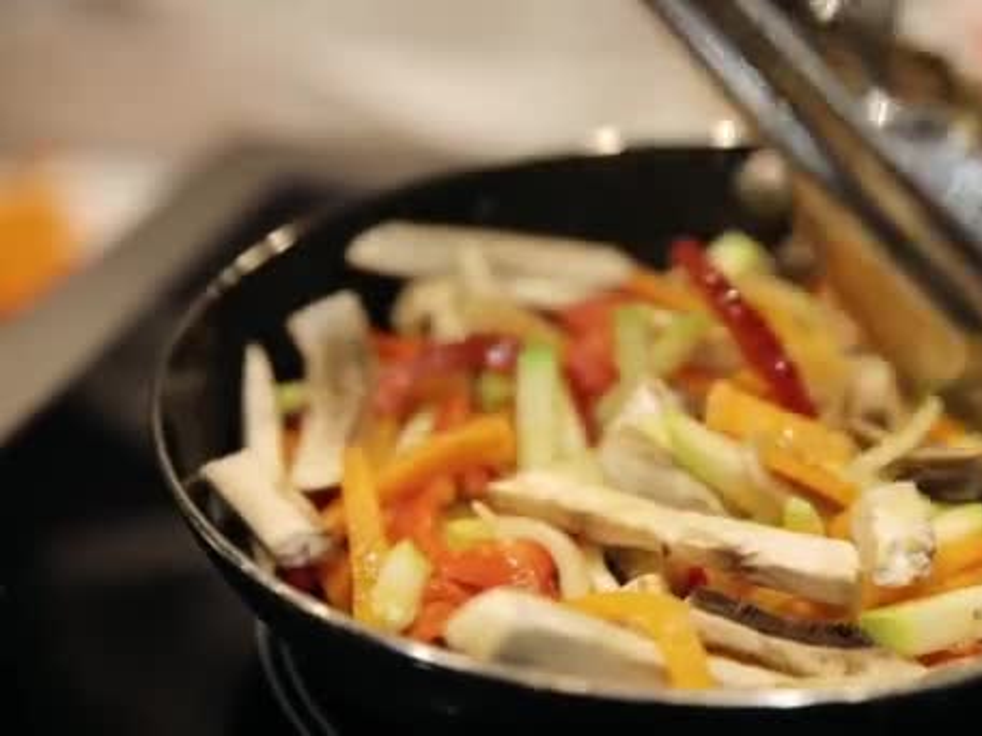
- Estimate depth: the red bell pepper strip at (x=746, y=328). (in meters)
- about 0.628m
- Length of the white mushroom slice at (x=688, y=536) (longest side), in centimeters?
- about 7.6cm
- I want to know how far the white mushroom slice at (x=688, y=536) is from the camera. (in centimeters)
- about 56.0cm
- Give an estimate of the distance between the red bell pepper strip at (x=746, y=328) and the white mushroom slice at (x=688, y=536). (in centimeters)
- about 8.2cm
